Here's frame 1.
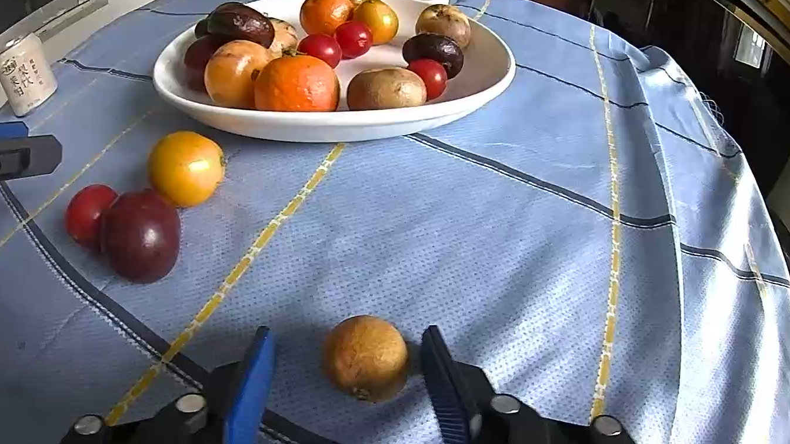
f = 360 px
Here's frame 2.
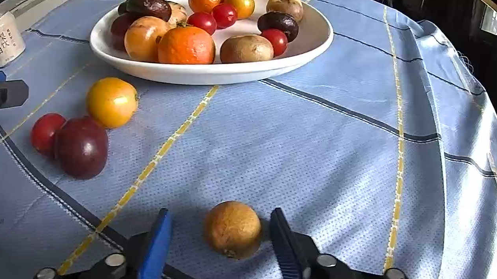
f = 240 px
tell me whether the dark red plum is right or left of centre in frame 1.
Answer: Left
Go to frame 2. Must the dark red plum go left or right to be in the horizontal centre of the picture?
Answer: Right
